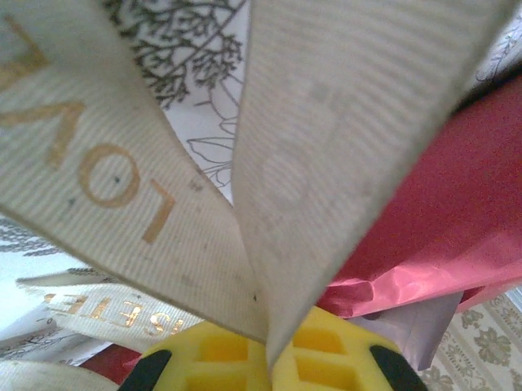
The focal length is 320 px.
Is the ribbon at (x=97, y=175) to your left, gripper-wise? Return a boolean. true
